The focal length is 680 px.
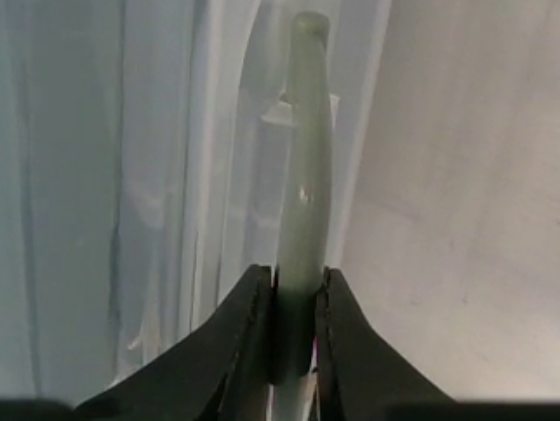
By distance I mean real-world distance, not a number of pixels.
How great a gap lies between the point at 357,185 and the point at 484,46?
108 mm

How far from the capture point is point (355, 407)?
2.97 inches

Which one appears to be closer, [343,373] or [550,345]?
[343,373]

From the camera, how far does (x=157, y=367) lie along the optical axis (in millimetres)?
91

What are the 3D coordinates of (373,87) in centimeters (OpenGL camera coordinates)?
(4.8, 6.3, -34.6)

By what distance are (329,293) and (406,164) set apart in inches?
9.13

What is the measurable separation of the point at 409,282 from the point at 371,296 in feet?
0.101

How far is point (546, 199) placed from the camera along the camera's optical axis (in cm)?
29.6

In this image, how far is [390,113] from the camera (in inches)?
13.62

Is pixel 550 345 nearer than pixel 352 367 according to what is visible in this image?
No

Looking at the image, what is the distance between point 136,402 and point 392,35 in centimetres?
28.5

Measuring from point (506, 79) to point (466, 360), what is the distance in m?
0.148

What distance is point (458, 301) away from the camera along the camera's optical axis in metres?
0.347

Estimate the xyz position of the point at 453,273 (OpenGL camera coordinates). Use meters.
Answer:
(0.089, -0.032, -0.344)

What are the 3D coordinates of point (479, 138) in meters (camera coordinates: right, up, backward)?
(0.093, 0.034, -0.313)

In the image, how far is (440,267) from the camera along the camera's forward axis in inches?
13.71

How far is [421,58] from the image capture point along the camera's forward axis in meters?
0.325

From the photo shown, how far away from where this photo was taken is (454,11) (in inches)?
12.03

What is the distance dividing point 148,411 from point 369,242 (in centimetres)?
31.1

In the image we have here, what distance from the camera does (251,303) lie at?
12.1 centimetres
